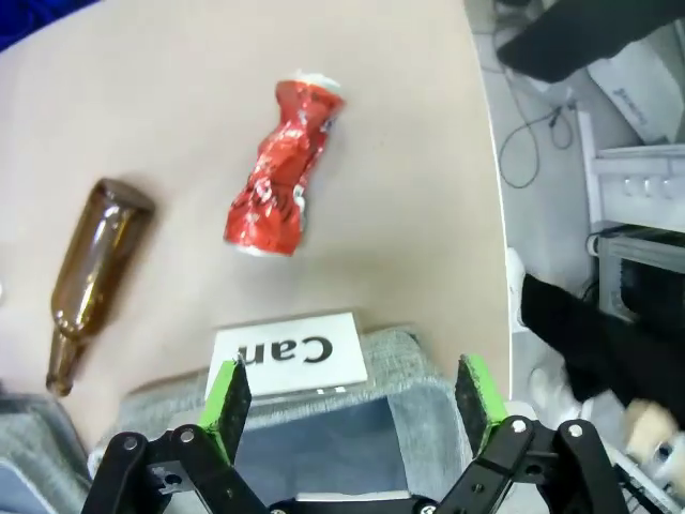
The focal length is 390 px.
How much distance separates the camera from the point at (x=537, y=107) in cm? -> It's about 118.0 centimeters away.
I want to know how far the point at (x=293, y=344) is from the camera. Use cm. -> About 27.5 centimeters from the camera.
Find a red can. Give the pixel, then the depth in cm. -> (x=282, y=167), 24.5 centimeters
